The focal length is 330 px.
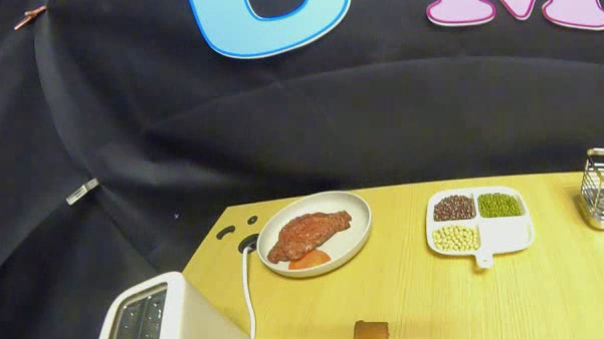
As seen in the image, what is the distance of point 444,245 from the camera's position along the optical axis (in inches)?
15.91

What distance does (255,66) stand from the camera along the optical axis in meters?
0.59

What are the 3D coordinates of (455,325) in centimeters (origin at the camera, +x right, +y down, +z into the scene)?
(16.7, 19.5, 29.6)

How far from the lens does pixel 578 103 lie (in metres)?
0.43

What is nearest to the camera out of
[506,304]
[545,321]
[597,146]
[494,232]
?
[545,321]

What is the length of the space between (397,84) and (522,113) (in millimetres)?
225

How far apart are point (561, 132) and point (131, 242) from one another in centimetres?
109.9

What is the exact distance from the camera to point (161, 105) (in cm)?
69.9

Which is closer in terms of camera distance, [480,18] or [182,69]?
[480,18]

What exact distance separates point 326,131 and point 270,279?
32.5cm

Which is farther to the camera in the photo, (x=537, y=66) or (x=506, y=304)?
(x=537, y=66)

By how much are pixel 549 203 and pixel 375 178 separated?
0.34m

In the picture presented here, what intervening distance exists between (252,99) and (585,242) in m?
0.63

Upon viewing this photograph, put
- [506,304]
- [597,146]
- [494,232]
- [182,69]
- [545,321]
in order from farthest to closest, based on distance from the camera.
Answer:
[182,69]
[597,146]
[494,232]
[506,304]
[545,321]

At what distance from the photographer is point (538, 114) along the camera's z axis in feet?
1.54

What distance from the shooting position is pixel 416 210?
52.0 cm

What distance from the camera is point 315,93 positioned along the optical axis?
1.940ft

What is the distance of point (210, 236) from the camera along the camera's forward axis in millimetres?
686

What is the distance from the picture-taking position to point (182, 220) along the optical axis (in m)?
0.90

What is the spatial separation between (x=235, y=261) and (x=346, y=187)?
283mm

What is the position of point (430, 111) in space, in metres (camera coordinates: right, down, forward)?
(0.214, -0.124, 0.540)

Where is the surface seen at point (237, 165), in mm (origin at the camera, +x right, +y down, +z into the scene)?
(-146, -14, 743)

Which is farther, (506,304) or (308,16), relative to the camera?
(308,16)
